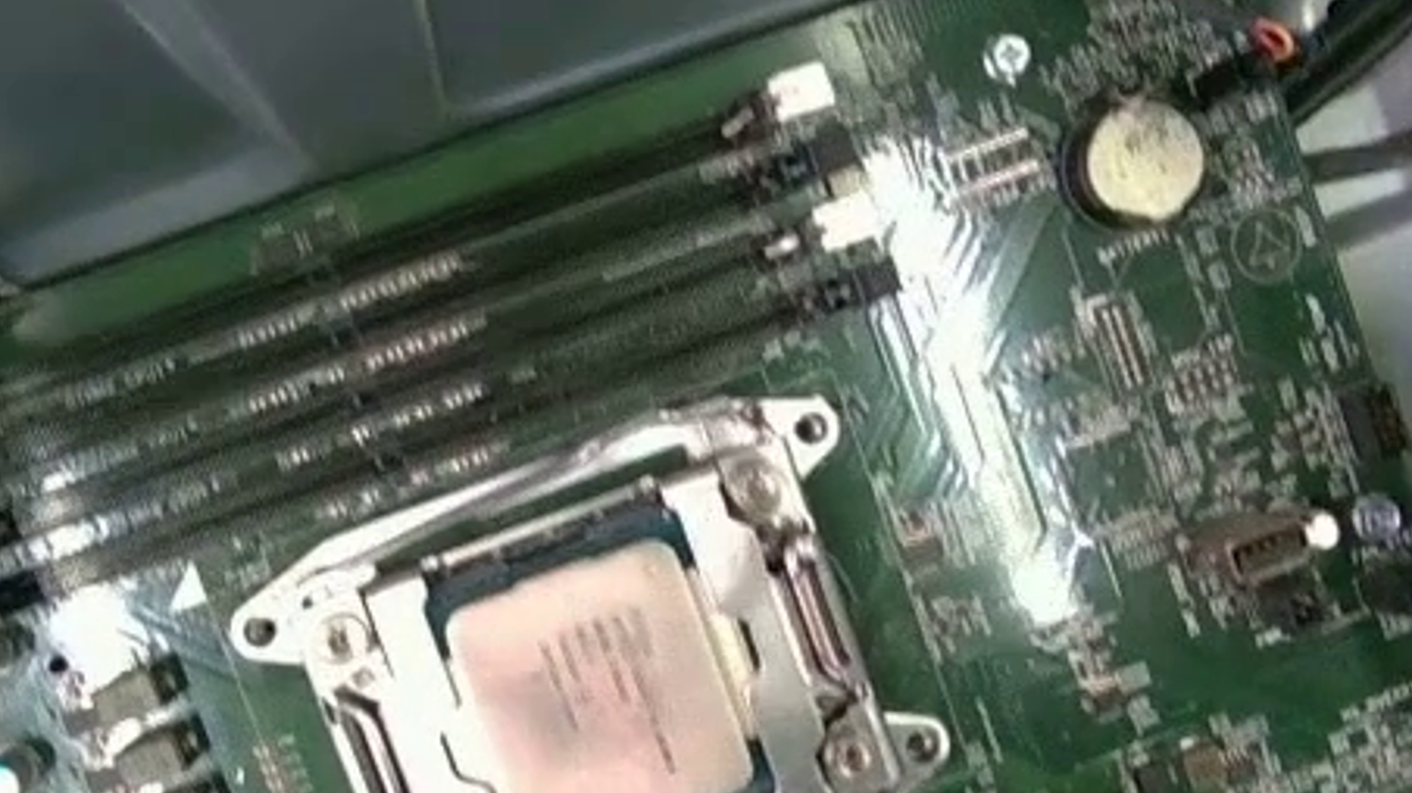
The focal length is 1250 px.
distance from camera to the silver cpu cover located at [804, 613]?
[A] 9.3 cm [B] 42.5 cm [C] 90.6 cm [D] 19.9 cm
[D]
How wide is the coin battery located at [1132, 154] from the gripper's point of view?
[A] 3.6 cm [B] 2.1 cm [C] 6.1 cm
[B]
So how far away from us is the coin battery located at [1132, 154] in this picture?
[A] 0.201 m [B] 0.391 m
[A]
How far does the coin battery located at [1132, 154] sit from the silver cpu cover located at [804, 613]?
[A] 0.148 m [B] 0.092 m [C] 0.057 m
[B]
